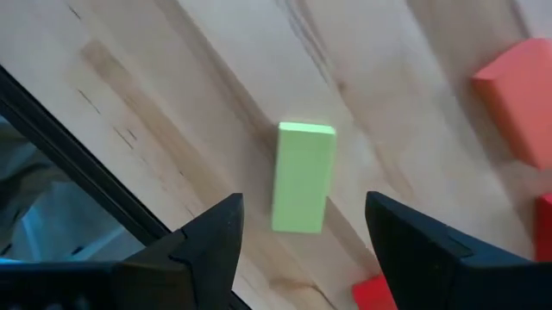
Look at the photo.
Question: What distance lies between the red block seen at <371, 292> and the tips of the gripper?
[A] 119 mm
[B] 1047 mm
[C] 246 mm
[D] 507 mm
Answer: A

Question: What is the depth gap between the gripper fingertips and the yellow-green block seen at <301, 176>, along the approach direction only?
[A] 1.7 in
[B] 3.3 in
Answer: A

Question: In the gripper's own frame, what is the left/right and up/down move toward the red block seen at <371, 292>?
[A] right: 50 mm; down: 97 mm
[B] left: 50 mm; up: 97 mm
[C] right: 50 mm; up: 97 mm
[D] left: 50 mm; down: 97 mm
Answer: A

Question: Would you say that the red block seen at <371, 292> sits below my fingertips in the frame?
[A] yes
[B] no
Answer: A

